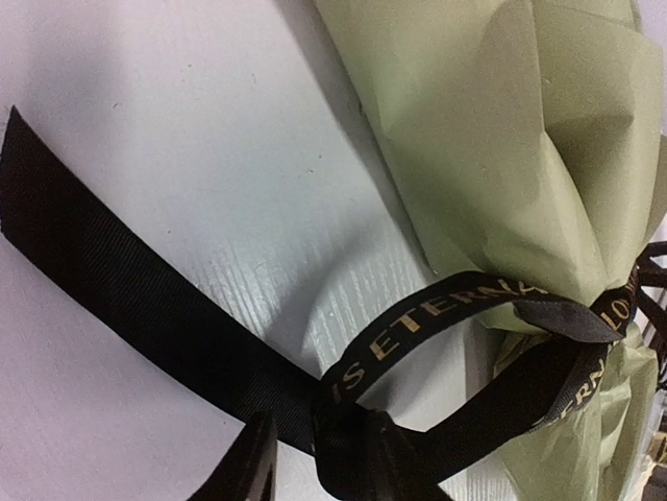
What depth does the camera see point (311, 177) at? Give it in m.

Close to 0.109 m.

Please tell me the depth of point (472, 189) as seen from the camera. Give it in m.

0.088 m from the camera.

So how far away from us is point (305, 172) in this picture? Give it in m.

It's about 0.109 m away.

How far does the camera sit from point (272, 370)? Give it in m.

About 0.105 m from the camera.

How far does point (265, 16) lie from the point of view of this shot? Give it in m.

About 0.100 m.

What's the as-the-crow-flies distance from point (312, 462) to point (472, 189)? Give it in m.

They're about 0.107 m apart.

